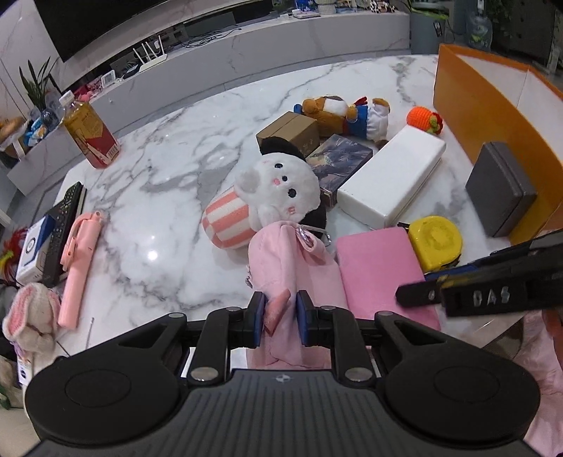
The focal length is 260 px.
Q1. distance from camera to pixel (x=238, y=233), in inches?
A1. around 9.2 in

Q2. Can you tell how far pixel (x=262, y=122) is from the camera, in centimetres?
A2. around 39.6 cm

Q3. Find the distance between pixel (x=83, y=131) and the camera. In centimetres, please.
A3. around 34.4 cm

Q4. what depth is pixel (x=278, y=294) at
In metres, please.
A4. around 0.133 m

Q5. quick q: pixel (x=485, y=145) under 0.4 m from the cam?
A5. yes

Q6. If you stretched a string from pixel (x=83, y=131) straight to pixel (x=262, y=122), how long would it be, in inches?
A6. around 12.7 in

